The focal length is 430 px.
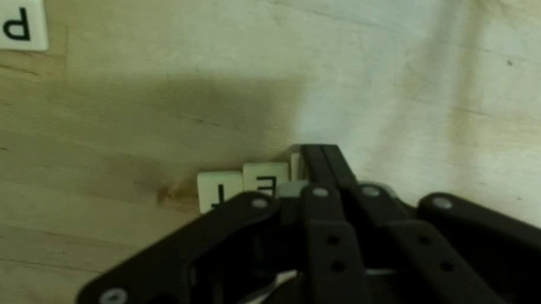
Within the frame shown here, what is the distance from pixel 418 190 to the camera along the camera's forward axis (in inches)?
7.47

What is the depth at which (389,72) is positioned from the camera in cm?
16.2

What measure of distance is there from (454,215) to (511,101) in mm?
78

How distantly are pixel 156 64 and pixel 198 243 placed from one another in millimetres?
79

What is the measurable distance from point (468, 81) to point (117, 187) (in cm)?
14.4

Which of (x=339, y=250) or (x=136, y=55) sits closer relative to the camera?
(x=339, y=250)

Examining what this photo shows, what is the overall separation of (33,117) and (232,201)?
0.094 metres

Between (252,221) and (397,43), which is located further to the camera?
(397,43)

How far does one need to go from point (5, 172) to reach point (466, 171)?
19.0 cm

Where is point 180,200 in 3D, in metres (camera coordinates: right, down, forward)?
(-0.039, 0.021, 0.184)

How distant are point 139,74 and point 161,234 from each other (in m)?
0.075

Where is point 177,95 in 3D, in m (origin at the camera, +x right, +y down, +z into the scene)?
(-0.035, -0.021, 0.161)

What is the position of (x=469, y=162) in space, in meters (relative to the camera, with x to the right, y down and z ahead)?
(0.081, 0.004, 0.184)

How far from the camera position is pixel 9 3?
5.35 inches

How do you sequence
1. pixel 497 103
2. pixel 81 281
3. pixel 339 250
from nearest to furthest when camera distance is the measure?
pixel 339 250
pixel 497 103
pixel 81 281

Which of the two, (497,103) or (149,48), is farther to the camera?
(497,103)

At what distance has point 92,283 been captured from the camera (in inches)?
3.51

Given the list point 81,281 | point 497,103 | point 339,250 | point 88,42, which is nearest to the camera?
point 339,250

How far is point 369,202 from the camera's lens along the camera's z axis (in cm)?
12.5

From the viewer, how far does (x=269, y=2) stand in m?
0.147

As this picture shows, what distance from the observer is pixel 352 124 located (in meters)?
0.172

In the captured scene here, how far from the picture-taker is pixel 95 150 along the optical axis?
0.170 metres

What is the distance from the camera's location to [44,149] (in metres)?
0.168
